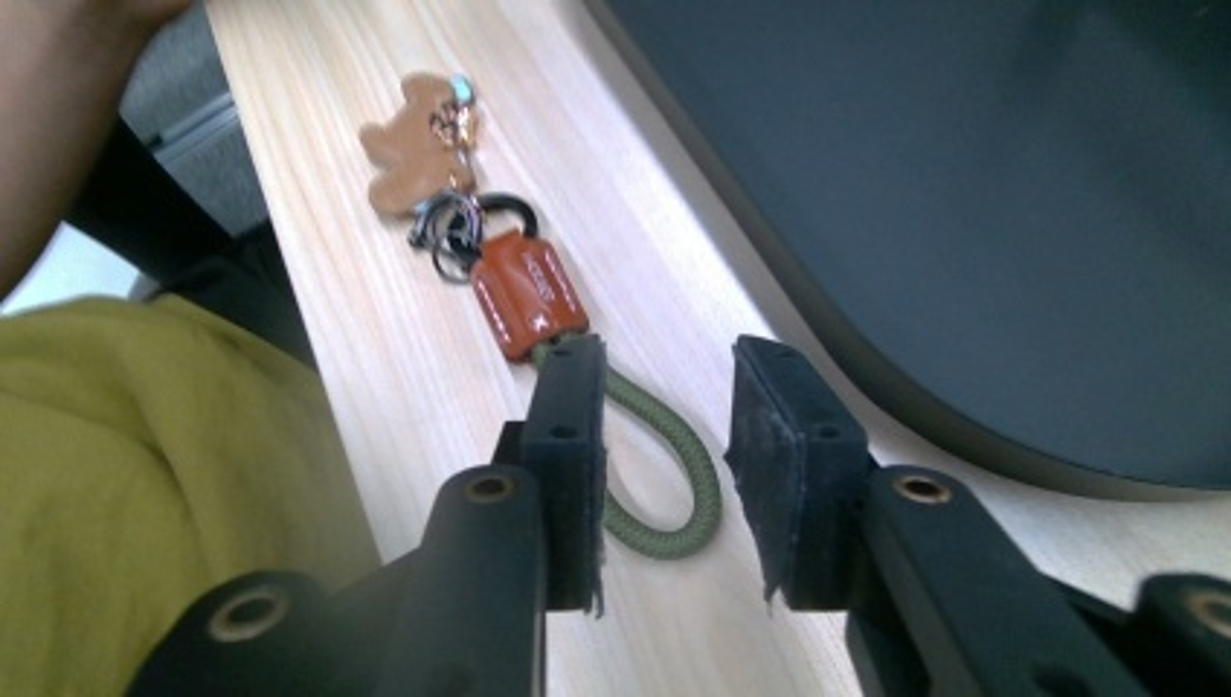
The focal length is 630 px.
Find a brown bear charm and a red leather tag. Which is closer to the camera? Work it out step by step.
Brown bear charm: pixel (416, 146), depth ≈ 20.9 cm
Red leather tag: pixel (524, 288), depth ≈ 17.8 cm
Depths: 17.8 < 20.9
Closer to the camera: red leather tag
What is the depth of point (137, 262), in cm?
43.7
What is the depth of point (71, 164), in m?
0.290
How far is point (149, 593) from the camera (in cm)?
21.0
